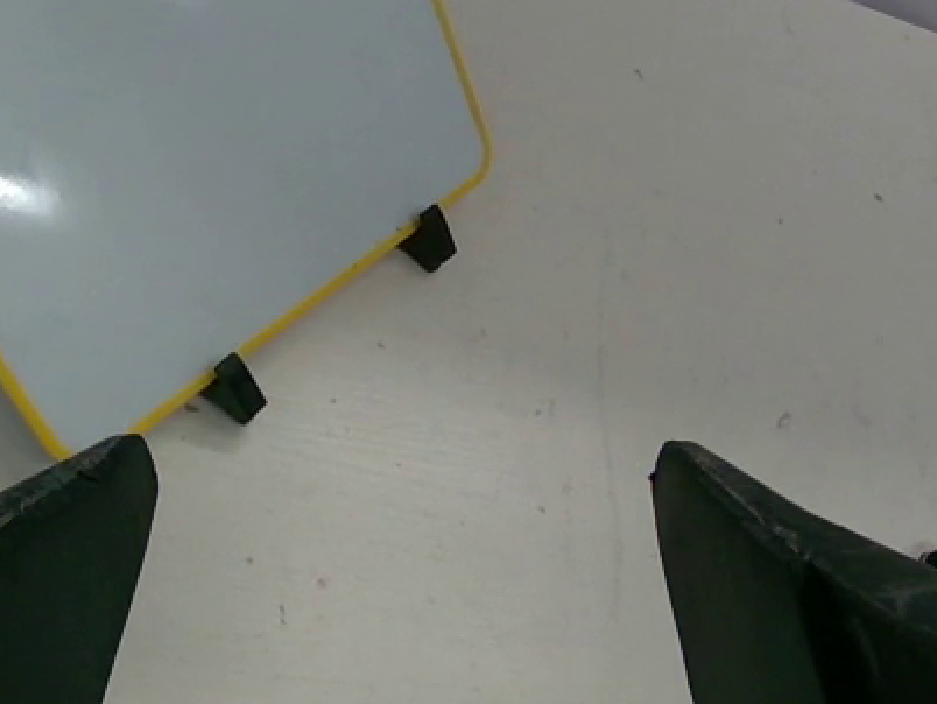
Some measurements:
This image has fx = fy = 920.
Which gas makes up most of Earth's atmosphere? Nitrogen makes up most of Earth's atmosphere.
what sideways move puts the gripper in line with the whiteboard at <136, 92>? Left: 124 millimeters
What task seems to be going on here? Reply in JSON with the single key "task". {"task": "unclear; the open gripper may be approaching or moving over a yellow-edged whiteboard"}
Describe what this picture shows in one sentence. Two dark gripper fingers hover over a scuffed off-white surface, with a yellow-edged whiteboard that has two black clips or feet on its edge at the upper left.
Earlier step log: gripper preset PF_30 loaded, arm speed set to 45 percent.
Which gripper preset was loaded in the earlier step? Preset PF_30
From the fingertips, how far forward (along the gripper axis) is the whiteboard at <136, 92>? About 254 millimeters
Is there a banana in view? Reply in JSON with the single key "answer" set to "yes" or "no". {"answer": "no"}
